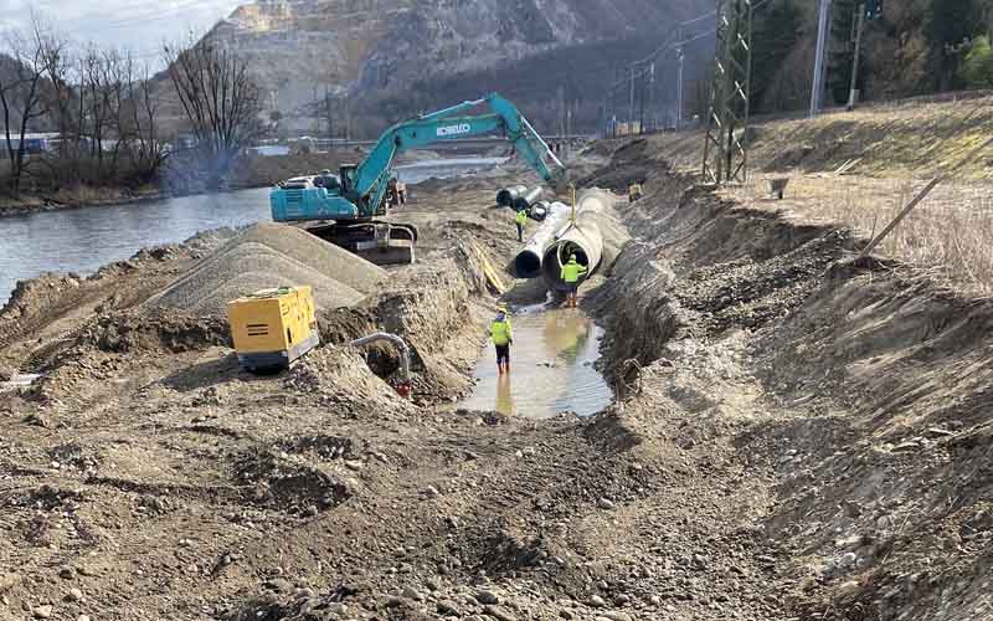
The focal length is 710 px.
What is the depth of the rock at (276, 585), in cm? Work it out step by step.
Opposite edges: (264, 584), (292, 584)
True size ≈ 23.6 cm
Apparent size = 292 − 264 = 28 px
Depth = focal length × true size ÷ apparent size = 710 × 23.6 ÷ 28 = 598.4 cm
